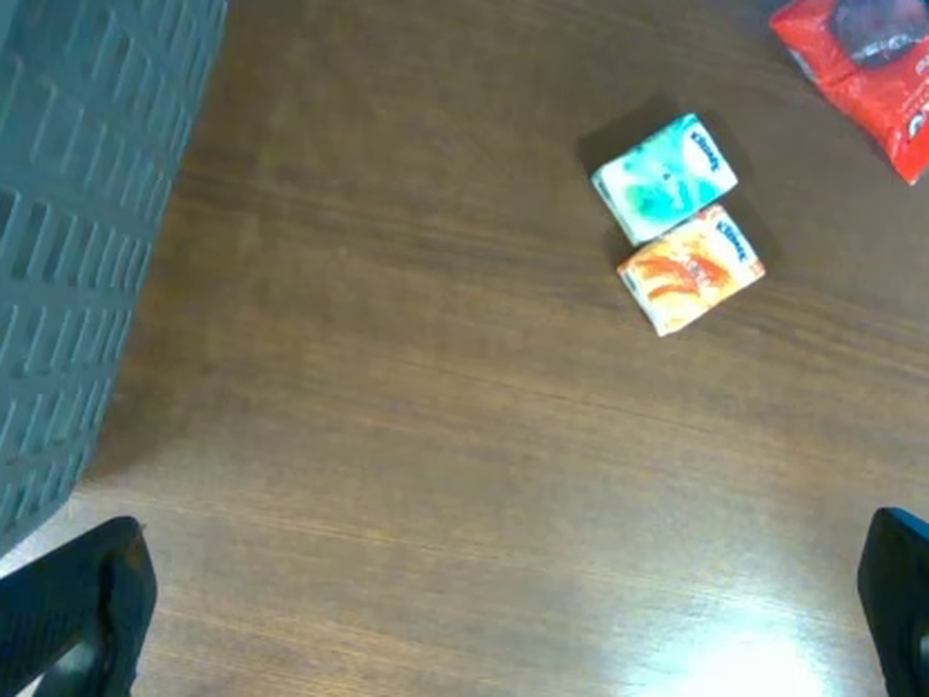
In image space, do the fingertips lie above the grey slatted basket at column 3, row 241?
no

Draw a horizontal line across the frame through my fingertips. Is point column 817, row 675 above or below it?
below

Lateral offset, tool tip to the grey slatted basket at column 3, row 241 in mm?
169 millimeters left

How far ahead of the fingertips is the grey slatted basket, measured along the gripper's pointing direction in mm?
151 millimeters

